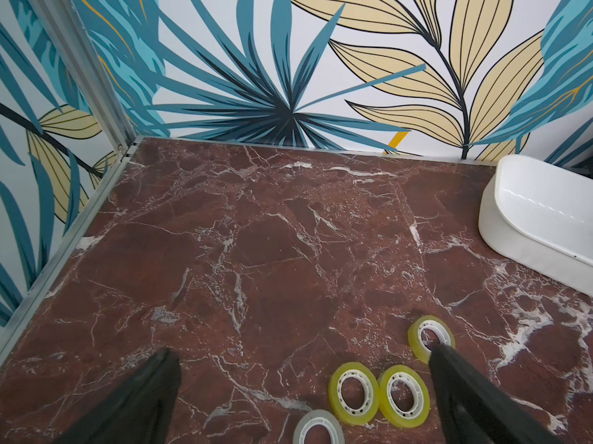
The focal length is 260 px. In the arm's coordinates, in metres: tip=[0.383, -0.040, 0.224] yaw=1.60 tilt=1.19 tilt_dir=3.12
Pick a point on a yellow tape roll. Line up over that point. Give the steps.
Yellow tape roll: pixel (428, 322)
Going straight down, the gripper lands at: (278, 416)
Error right in the picture ≈ 0.166 m
Error up in the picture ≈ 0.081 m
Picture right, in the arm's axes = (cos(yaw), sin(yaw)) = (cos(1.60), sin(1.60)) = (-0.029, 1.000)
Picture up, in the arm's axes = (-sin(yaw), cos(yaw)) = (-1.000, -0.029)
Move = error right × picture right + error up × picture up = 0.166 × (-0.029, 1.000) + 0.081 × (-1.000, -0.029) = (-0.086, 0.164) m
Target = tip + move = (0.383, -0.040) + (-0.086, 0.164) = (0.297, 0.124) m
Length of the move = √((-0.086)² + 0.164²) = 0.185 m
Lined up before moving (within 0.02 m)? 0.185 ≥ 0.02, so no
